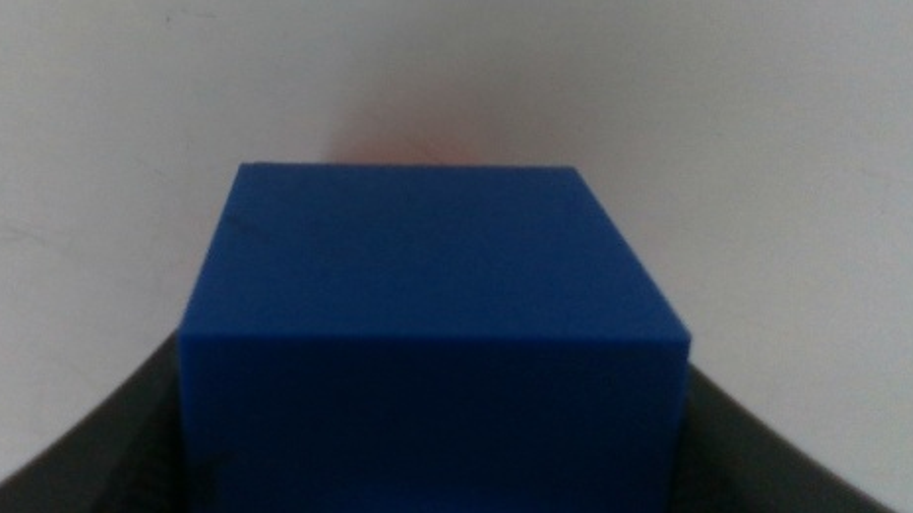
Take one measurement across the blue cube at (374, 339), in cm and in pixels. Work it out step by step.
True span ≈ 5.7 cm
Endpoints: (180, 339), (689, 339)
Span in the image = 689 − 180 = 509 px
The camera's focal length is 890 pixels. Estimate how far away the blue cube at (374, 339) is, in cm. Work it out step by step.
Distance from the camera = focal length × true span ÷ span in the image = 890 × 5.7 ÷ 509 = 10.0 cm
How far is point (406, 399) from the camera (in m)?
0.098
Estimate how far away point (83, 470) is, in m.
0.082
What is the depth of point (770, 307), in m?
0.247
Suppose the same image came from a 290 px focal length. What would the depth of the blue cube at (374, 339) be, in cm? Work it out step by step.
Distance from the camera = focal length × true span ÷ span in the image = 290 × 5.7 ÷ 509 = 3.2 cm
